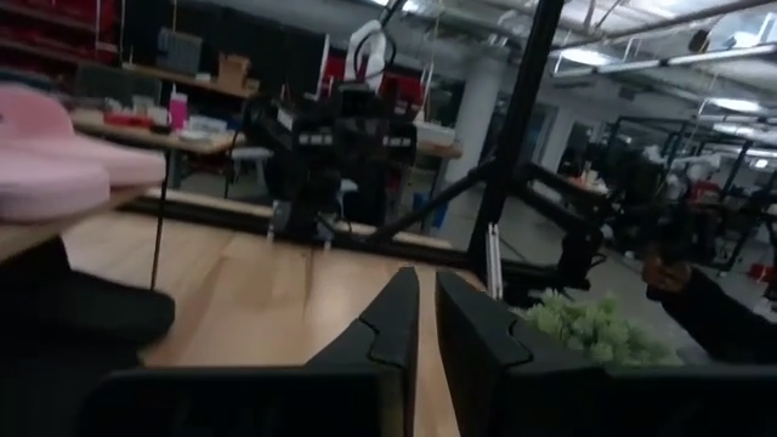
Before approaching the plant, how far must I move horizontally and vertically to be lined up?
17.8cm to the right and 16.1cm down should do it.
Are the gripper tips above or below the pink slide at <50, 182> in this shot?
In the shot, the gripper tips are below the pink slide at <50, 182>.
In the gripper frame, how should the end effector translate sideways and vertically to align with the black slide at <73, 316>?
To center the black slide at <73, 316> on the tool axis, the gripper moves 30.8cm to the left and 15.1cm down.
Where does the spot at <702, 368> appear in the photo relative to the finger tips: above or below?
The spot at <702, 368> appears below the finger tips in the photo.
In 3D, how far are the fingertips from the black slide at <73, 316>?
40.5cm, roughly.
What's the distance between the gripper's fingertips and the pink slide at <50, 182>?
Distance is 28.1cm.
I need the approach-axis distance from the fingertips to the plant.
Approx. 21.1cm.
